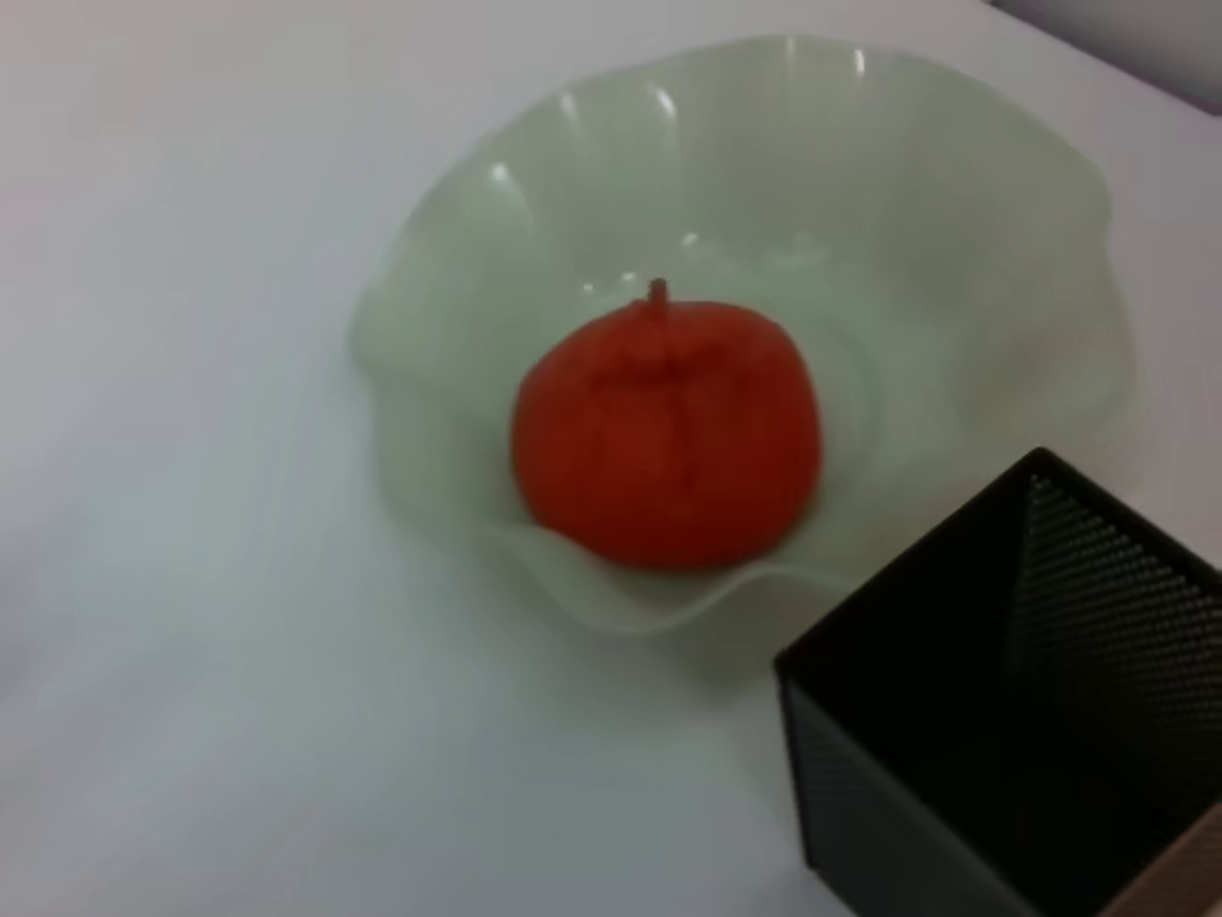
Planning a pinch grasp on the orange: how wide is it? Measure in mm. It's about 88 millimeters across.
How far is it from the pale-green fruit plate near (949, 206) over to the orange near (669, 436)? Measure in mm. Approximately 122 millimeters.
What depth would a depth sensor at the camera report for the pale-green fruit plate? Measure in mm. That's 419 millimeters.
